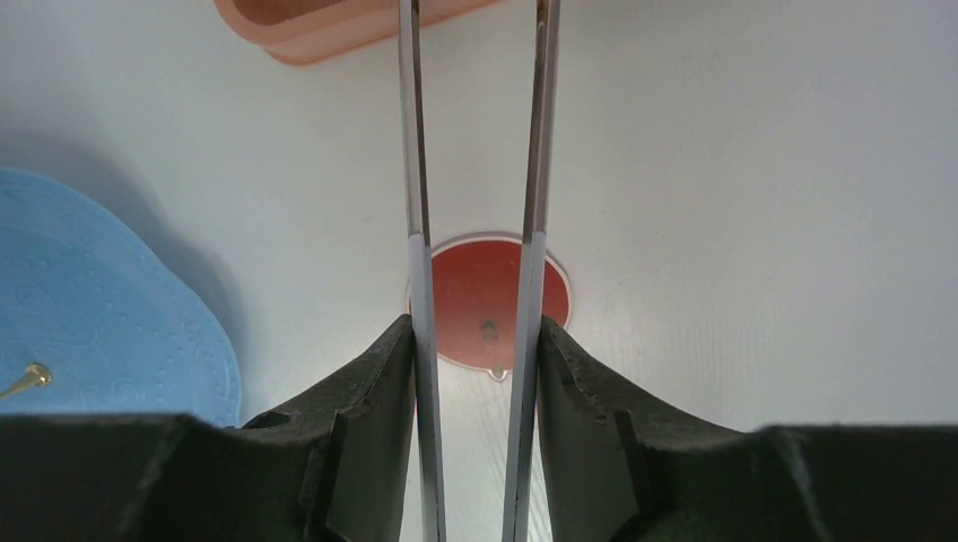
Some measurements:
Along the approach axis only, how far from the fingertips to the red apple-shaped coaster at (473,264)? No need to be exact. around 0.08 m
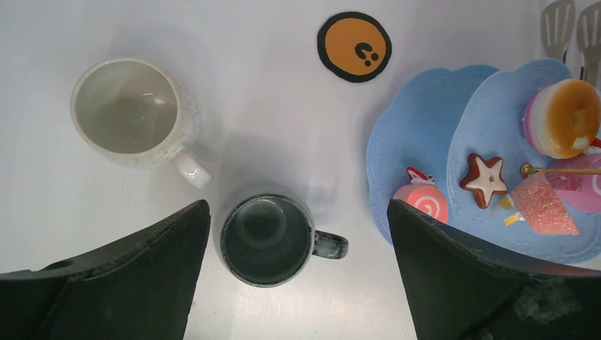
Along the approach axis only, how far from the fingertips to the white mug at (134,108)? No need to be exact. around 0.16 m
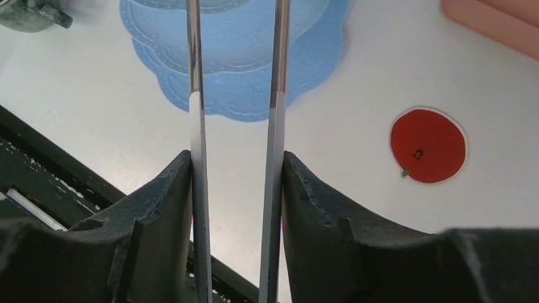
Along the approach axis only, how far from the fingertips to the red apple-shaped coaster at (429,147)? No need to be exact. around 0.14 m
